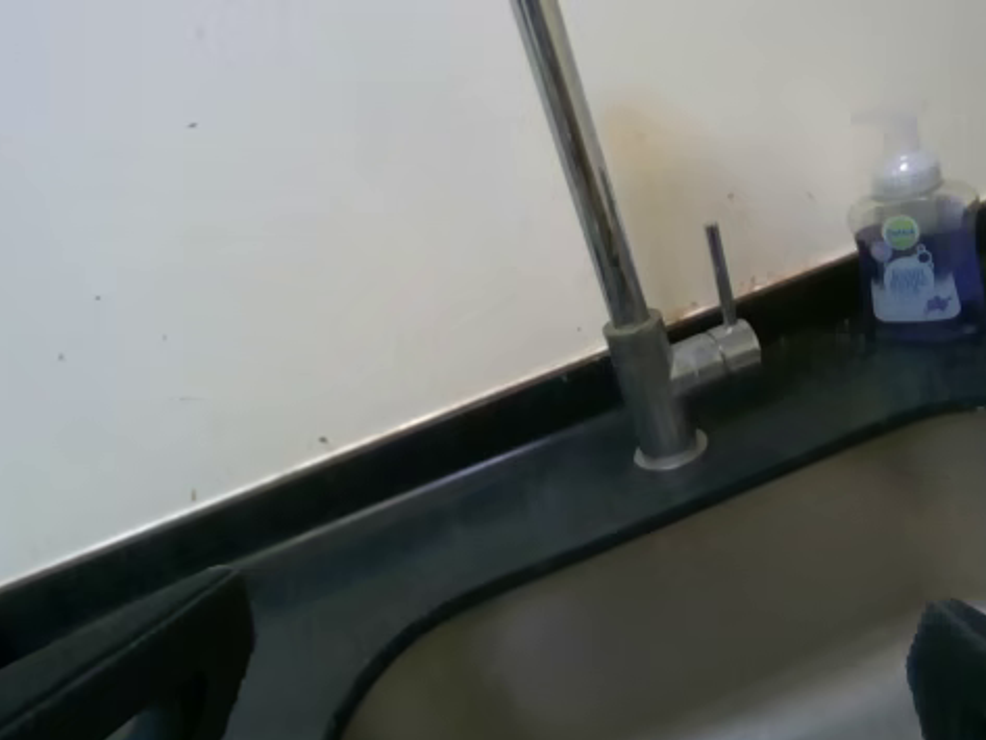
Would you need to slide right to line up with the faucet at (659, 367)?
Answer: Yes
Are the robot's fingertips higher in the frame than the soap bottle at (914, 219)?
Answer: No
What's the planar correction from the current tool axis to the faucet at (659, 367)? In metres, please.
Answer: 0.042 metres right, then 0.114 metres down
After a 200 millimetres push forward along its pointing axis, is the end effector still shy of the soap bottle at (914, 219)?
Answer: Yes
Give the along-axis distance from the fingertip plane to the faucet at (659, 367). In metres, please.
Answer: 0.303 metres
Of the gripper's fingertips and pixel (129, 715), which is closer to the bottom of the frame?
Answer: Pixel (129, 715)
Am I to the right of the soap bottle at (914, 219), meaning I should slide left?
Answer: No
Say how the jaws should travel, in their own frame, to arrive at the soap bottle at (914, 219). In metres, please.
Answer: 0.215 metres right, then 0.044 metres down, then 0.385 metres forward
